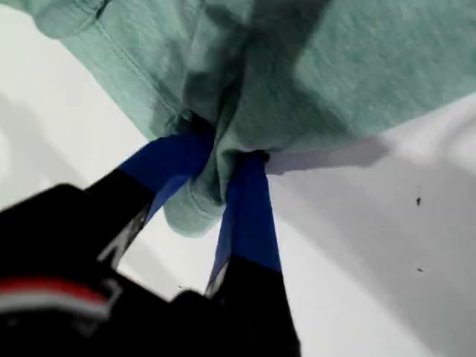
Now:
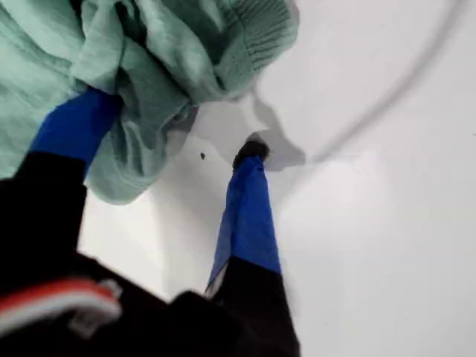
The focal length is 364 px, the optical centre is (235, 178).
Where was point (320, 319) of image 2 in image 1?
out of view
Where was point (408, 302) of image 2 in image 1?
out of view
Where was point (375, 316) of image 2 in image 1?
out of view
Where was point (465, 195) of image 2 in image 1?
out of view
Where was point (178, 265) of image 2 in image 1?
out of view
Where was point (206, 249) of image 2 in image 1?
out of view
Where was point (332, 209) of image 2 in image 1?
out of view
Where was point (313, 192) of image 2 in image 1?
out of view
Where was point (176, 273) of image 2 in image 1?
out of view
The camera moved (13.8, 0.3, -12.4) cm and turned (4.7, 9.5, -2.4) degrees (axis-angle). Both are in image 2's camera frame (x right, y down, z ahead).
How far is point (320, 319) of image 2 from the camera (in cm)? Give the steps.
Match in image 1: out of view, so can't triangulate
Depth by eye: about 23.2 cm
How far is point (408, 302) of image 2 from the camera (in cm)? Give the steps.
Match in image 1: out of view, so can't triangulate
Depth by eye: about 20.5 cm
